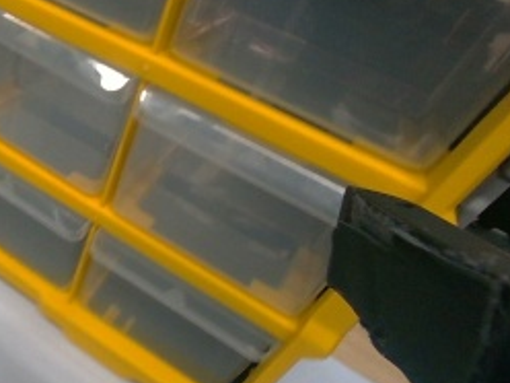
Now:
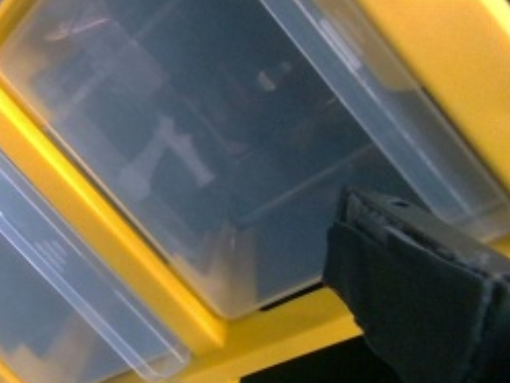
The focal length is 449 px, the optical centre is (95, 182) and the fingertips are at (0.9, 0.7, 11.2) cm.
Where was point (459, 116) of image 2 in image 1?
out of view
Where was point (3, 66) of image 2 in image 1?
[180, 50]
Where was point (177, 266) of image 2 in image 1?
[363, 144]
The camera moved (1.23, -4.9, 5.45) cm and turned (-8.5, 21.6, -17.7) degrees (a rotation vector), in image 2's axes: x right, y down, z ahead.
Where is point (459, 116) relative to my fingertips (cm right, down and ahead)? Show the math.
Match in image 1: out of view, so can't triangulate
Depth ≈ 8.7 cm
Right of the camera = (x - centre x) × depth / focal length = (459 - 95) × 8.7 / 449 = 7.1 cm
Down from the camera = (y - centre y) × depth / focal length = (116 - 182) × 8.7 / 449 = -1.3 cm
From the fingertips = (right, down, depth) - fingertips = (7.1, -1.3, 8.7) - (0.9, 0.7, 11.2) = (6.2, -2.0, -2.5) cm
If I closed now, would that point be between the fingertips? no
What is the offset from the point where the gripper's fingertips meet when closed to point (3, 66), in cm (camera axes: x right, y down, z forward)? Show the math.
Match in image 1: (180, 50)
Lens distortion: small
Corrected for the turn = (180, 50) rotated by (8.5, -21.6, 17.7) degrees = (60, -15)
Shift in y = -15 - 66 = -81 px
Pixels from centre = -15 - 182 = -197 px
Depth = (focal length × move down - pixels from centre × move ahead) / shift = (449 × (-4.9) - (-197) × 5.45) / (-81) = (-2200.1 - (-1073.65)) / (-81) = -1126.45 / (-81) = 13.9 cm
Right of the camera = (x - centre x) × depth / focal length = (3 - 95) × 13.9 / 449 = -2.8 cm
Down from the camera = (y - centre y) × depth / focal length = (66 - 182) × 13.9 / 449 = -3.6 cm
From the fingertips = (right, down, depth) - fingertips = (-2.8, -3.6, 13.9) - (0.9, 0.7, 11.2) = (-3.7, -4.3, 2.7) cm
If I closed now, would that point be between the fingertips? no
